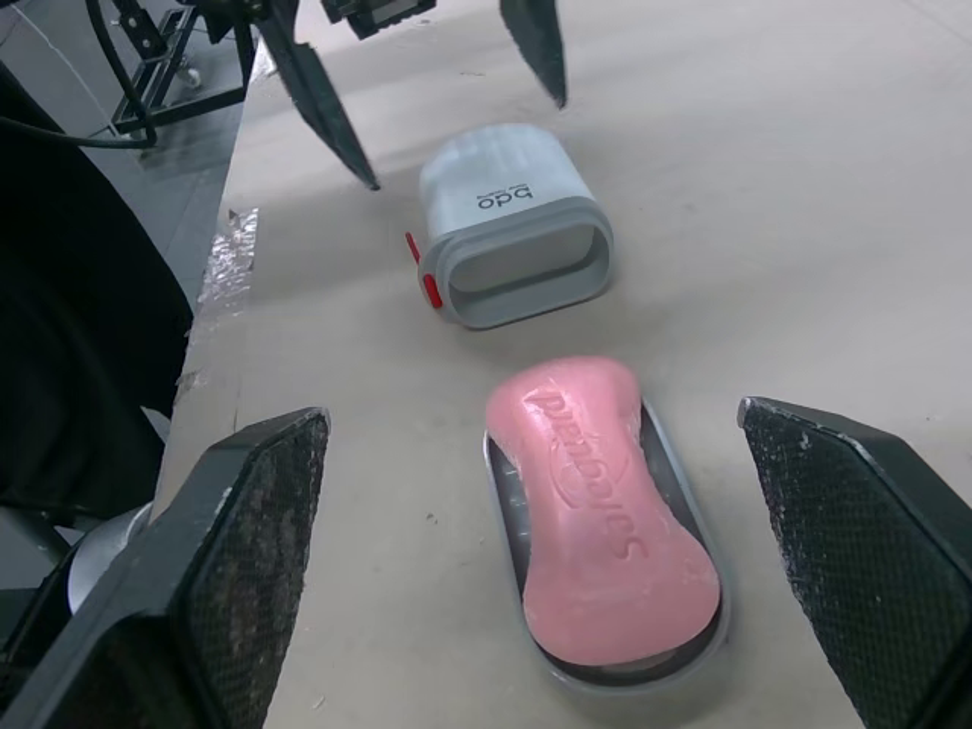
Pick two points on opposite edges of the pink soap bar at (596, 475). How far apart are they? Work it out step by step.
True span ≈ 8.4 cm
Opposite edges: (573, 358), (634, 659)
Span in pixels = √((634 - 573)² + (659 - 358)²) = 307 px
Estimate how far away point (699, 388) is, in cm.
20.0
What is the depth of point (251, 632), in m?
0.07
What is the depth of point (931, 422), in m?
0.18
